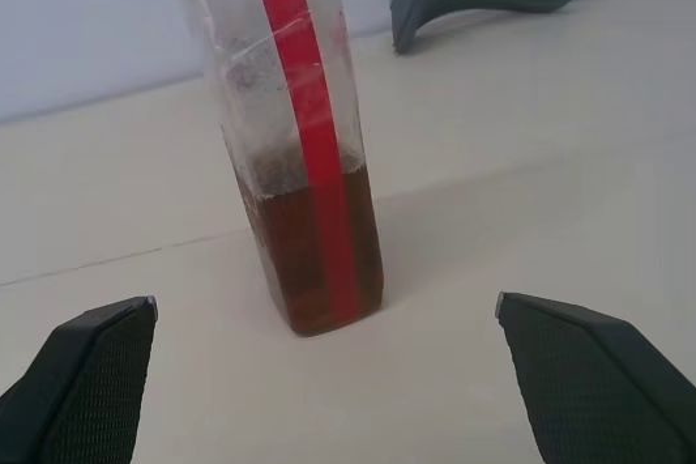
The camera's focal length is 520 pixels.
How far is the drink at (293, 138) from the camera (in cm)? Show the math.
Real size ≈ 4.8 cm
Endpoints: (226, 148), (360, 129)
Size in the image = √((360 - 226)² + (148 - 129)²) = 135 px
Depth = focal length · real size / size in the image = 520 · 4.8 / 135 = 18.5 cm
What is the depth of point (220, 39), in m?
0.159
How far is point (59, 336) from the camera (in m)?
0.074
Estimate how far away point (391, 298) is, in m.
0.224
